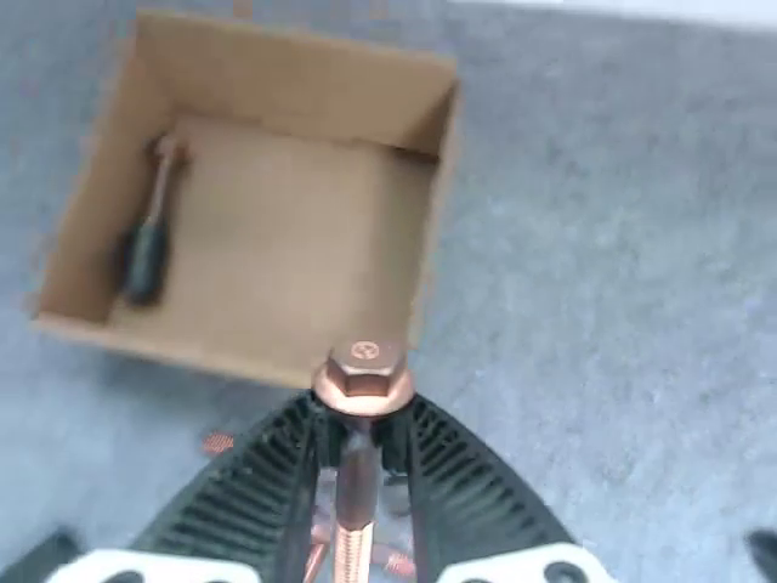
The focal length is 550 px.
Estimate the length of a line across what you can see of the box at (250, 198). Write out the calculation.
Physical span ≈ 14.8 cm
Endpoints: (218, 370), (282, 32)
Apparent span = √((282 − 218)² + (370 − 32)²) = 344 px
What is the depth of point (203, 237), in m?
0.276
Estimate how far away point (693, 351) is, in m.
0.262
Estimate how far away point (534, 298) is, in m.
0.269
